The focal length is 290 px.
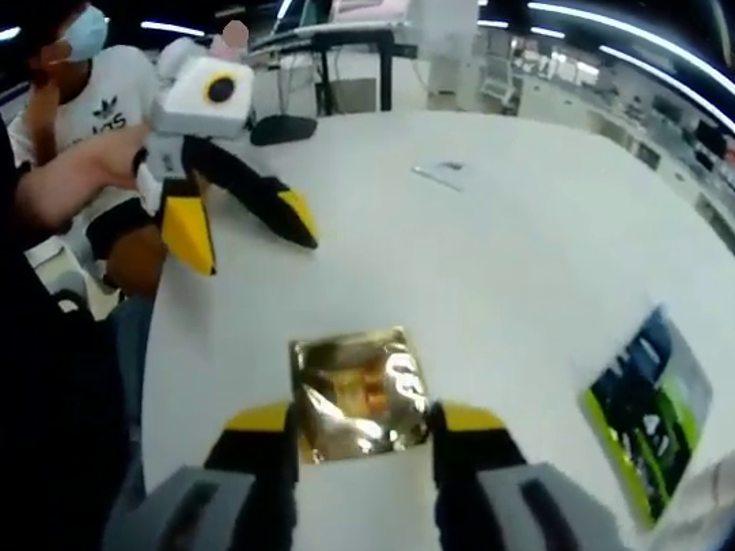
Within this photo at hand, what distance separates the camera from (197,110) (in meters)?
0.150

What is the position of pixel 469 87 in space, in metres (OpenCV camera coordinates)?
(1.248, -2.306, 2.764)

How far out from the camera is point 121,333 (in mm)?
246

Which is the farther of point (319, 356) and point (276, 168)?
point (276, 168)

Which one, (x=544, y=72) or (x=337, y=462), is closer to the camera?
(x=337, y=462)

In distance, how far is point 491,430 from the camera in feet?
0.269

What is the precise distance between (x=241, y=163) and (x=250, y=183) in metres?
0.020

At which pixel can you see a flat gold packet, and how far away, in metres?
[362,395], 0.125 metres

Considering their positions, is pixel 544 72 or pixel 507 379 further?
pixel 544 72

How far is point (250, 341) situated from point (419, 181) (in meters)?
0.211

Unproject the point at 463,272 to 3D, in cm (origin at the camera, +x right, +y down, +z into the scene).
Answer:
(6.4, -0.2, 18.2)

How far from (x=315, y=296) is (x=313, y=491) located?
109mm

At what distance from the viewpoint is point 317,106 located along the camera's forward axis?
1.499 metres

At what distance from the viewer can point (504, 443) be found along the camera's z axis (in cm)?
7.4

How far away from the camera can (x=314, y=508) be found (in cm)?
8.8

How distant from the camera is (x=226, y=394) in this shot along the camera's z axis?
12.3 cm

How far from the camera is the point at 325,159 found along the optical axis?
0.303 m

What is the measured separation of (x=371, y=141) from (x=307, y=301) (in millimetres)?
263

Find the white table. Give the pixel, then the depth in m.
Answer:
(514, 273), 0.181 m
